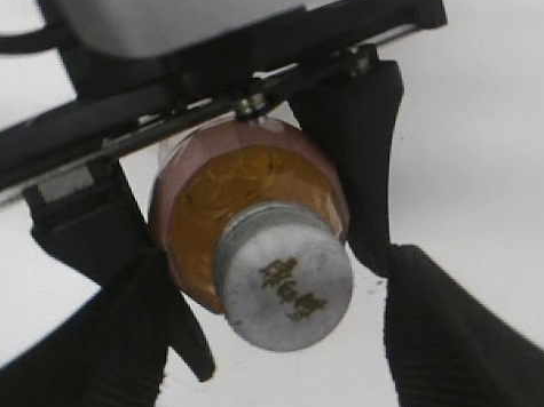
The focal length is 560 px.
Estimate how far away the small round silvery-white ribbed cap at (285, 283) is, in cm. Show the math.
Physical size ~ 3.2 cm
Endpoints: (258, 205), (307, 345)
Apparent size = sqrt((307 - 258)**2 + (345 - 205)**2) = 148 px
Depth = focal length * physical size / apparent size = 560 * 3.2 / 148 = 12.1 cm
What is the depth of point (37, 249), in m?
0.319
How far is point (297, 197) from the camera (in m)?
0.147
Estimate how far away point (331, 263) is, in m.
0.117
